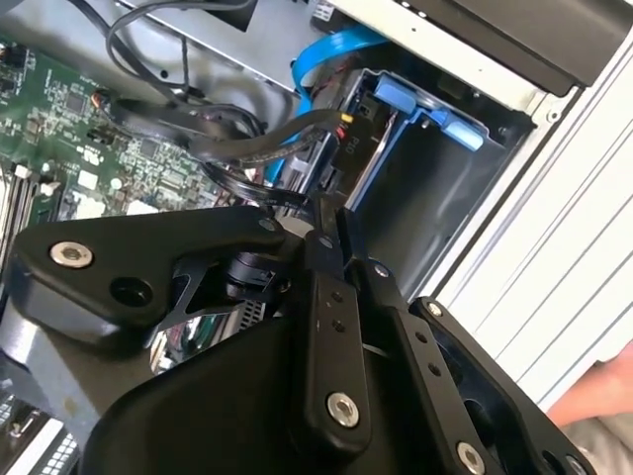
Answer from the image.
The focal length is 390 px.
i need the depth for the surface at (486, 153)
175 millimeters

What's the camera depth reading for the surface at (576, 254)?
339 millimeters

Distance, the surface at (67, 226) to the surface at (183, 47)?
248 millimeters

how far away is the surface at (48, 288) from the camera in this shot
64 millimeters

